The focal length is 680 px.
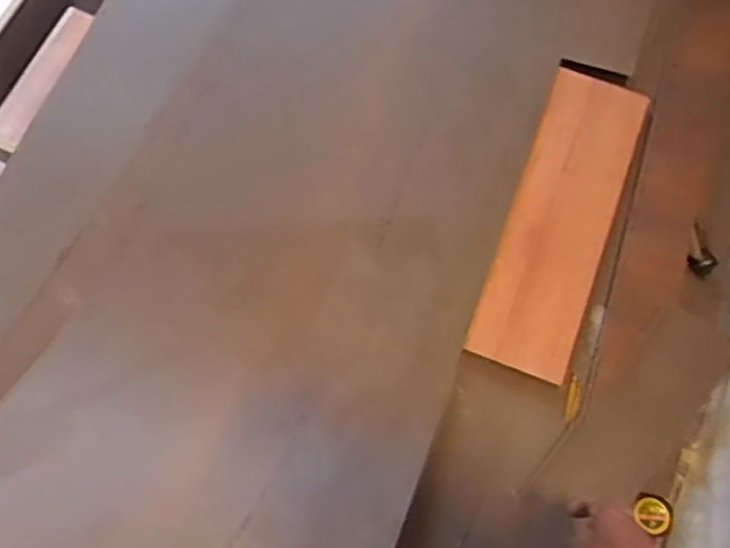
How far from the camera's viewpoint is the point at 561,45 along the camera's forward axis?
114.0cm

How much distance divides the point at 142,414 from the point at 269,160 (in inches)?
17.44

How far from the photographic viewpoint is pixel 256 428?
3.313ft

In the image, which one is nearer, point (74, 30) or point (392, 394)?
point (392, 394)

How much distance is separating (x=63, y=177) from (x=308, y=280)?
456mm

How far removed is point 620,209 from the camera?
1.10 metres

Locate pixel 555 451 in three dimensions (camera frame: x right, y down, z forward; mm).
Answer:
(287, 267, 1030)

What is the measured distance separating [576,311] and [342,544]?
1.620 ft

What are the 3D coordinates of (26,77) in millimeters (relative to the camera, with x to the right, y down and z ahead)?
(-687, -399, 1381)

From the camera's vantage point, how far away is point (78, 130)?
1.15m

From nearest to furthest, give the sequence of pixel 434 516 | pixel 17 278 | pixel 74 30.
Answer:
pixel 434 516, pixel 17 278, pixel 74 30

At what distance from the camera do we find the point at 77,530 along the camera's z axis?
77.7cm

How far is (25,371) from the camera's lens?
1.08 m

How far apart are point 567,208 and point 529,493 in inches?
17.81

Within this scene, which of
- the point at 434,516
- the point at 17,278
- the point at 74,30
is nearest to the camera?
the point at 434,516

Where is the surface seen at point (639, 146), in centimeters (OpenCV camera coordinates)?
(47.4, -22.1, 118.4)

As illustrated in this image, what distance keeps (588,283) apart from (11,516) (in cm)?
84.6

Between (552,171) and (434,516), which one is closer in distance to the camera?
(434,516)

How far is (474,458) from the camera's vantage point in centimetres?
102.4

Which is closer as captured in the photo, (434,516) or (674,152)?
(434,516)

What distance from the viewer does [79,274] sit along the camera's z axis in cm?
111.0

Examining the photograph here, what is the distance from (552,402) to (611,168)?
1.325ft

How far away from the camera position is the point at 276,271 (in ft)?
3.50
